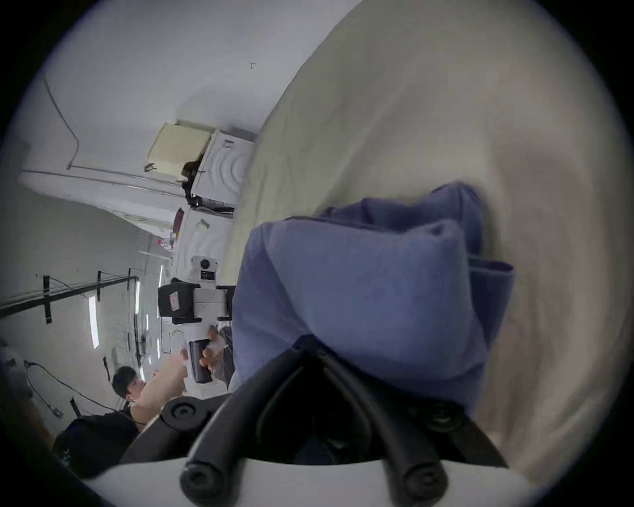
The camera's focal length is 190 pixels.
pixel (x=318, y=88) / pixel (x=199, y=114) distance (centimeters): 150.0
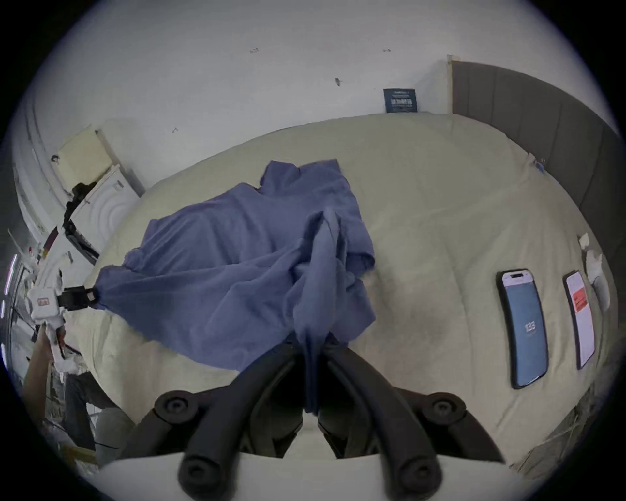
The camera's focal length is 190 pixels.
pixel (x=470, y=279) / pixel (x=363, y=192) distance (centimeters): 21.8
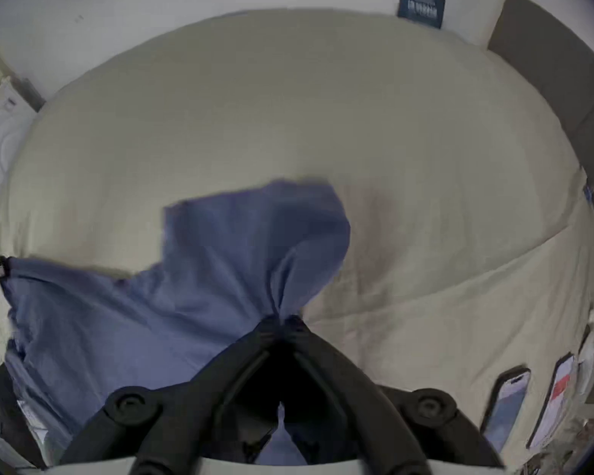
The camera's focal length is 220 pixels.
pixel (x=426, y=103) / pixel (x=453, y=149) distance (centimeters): 8.6
